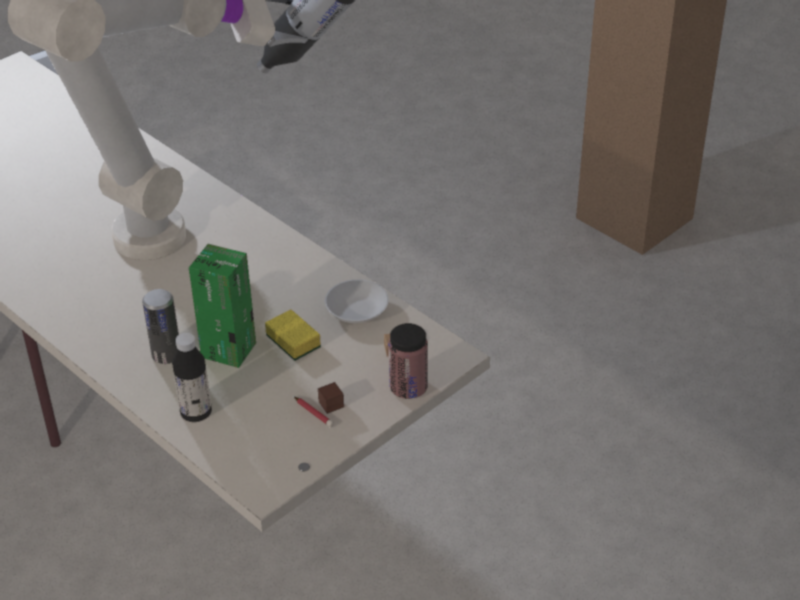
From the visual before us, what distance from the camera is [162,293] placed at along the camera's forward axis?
2402 mm

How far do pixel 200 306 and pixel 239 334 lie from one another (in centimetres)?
8.4

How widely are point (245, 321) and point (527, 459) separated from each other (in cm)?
132.1

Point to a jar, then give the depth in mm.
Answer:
(408, 361), 2328 mm

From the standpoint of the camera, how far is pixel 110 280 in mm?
2640

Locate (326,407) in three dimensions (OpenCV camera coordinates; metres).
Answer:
(-0.123, 0.179, 2.357)

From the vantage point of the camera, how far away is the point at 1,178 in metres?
2.893

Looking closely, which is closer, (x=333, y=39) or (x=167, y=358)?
(x=167, y=358)

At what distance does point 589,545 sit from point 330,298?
3.713 ft

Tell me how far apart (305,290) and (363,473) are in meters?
1.025

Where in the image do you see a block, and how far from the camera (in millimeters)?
[331,397], 2351 millimeters

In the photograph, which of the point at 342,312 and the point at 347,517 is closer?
the point at 342,312

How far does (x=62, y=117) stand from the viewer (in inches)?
120.56

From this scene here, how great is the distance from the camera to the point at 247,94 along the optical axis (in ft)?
15.964

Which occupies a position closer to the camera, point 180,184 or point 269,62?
point 180,184

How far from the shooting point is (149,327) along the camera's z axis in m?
2.411

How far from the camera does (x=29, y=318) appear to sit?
8.402 ft

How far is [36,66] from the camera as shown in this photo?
3224mm

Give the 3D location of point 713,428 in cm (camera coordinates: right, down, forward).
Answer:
(80.7, 33.1, 363.2)
